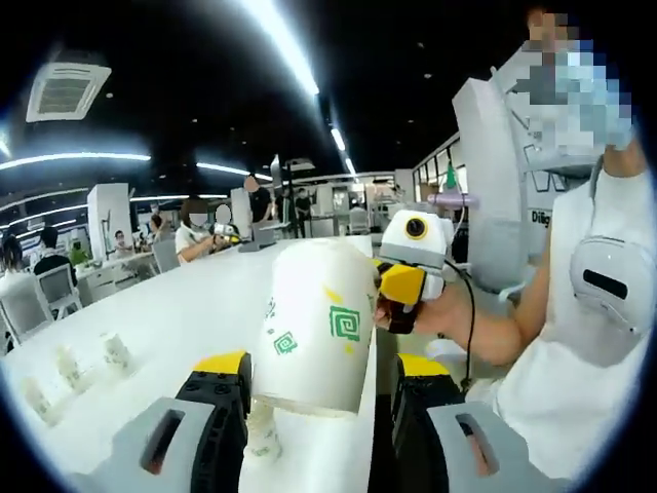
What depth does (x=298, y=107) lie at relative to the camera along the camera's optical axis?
2.721 metres

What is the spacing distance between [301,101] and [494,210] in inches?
113.30

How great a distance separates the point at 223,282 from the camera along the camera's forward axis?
78.9 centimetres

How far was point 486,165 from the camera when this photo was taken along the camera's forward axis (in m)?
1.765

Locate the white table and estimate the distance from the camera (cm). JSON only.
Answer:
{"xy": [175, 317], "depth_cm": 49.2}

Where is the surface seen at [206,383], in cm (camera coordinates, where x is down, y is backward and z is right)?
(5.3, -7.0, -5.0)

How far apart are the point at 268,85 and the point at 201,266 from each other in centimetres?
240.2

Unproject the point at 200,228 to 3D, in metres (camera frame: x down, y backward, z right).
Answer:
(-0.230, -1.522, -1.006)

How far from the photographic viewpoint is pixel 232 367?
0.084 meters

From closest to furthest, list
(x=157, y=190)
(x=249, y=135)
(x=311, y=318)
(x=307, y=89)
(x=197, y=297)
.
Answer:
1. (x=311, y=318)
2. (x=197, y=297)
3. (x=307, y=89)
4. (x=249, y=135)
5. (x=157, y=190)

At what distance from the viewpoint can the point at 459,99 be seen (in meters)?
1.854

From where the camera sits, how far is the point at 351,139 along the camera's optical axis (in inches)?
164.08

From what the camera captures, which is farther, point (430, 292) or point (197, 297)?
point (197, 297)

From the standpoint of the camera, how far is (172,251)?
1.541 meters

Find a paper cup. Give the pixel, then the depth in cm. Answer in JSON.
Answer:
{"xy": [313, 324], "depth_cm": 9.8}

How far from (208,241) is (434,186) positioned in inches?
122.54

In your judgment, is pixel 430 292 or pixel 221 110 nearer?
pixel 430 292

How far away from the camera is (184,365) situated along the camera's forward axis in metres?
0.303

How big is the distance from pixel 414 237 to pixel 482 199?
8.193ft
